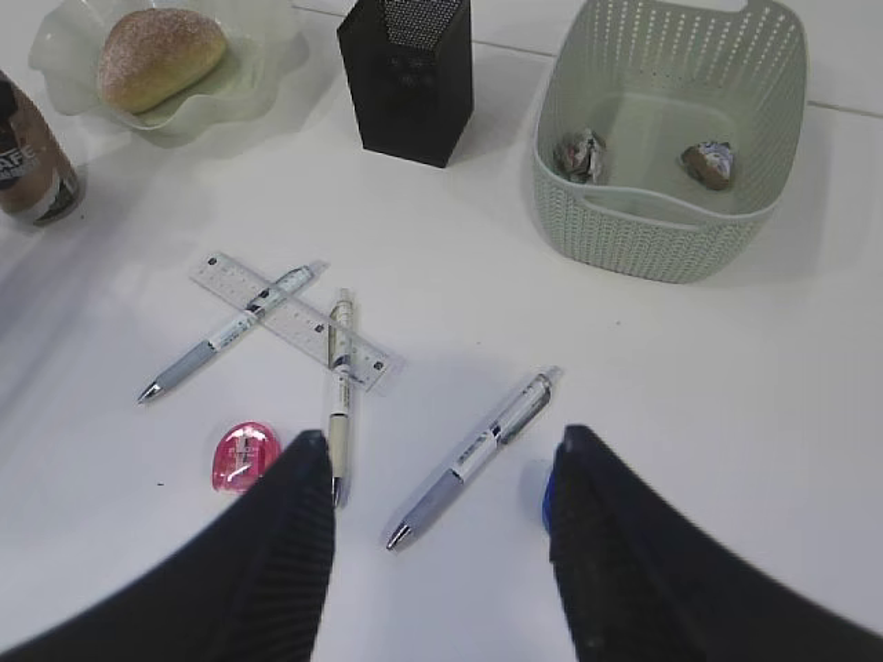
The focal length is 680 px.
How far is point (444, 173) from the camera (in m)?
0.529
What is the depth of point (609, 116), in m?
0.544
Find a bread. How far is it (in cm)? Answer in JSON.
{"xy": [157, 51], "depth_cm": 54.6}
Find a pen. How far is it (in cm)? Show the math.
Position in the image: (519, 413)
Endpoints: (387, 548), (559, 371)
Apparent span = √((559 - 387)² + (548 - 371)²) = 247 px
Actual span ≈ 15.0 cm
Depth = focal length · actual span / apparent span = 680 · 15.0 / 247 = 41.3 cm
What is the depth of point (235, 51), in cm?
61.9
